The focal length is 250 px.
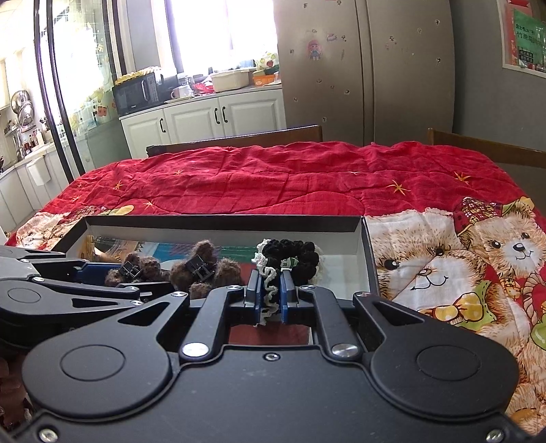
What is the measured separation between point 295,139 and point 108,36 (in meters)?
2.266

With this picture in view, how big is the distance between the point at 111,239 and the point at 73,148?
1.740 metres

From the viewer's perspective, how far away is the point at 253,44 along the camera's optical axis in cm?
170.0

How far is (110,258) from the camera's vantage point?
225 mm

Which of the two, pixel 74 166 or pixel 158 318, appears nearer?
pixel 158 318

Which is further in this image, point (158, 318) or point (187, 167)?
point (187, 167)

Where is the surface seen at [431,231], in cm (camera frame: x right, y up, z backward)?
(16.0, -1.7, -21.7)

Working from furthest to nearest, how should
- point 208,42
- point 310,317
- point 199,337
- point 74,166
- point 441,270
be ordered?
1. point 208,42
2. point 74,166
3. point 441,270
4. point 310,317
5. point 199,337

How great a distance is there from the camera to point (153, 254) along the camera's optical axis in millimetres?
237

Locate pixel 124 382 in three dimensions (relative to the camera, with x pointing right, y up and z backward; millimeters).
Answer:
(-31, -36, -38)

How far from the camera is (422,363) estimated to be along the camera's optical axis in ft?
0.147

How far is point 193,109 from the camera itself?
1608 millimetres

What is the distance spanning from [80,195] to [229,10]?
6.486ft

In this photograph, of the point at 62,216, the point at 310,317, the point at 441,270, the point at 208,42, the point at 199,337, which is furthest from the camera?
the point at 208,42

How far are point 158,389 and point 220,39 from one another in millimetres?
2271

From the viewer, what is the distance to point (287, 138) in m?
0.530

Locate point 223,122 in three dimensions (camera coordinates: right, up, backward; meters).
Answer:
(-0.328, 0.629, -1.635)

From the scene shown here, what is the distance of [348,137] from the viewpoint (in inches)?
47.41

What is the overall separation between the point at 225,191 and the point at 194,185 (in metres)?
0.058

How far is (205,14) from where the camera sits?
1596 millimetres

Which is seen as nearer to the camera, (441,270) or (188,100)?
(441,270)

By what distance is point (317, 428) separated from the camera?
0.033 metres

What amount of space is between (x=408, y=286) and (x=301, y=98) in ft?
3.792
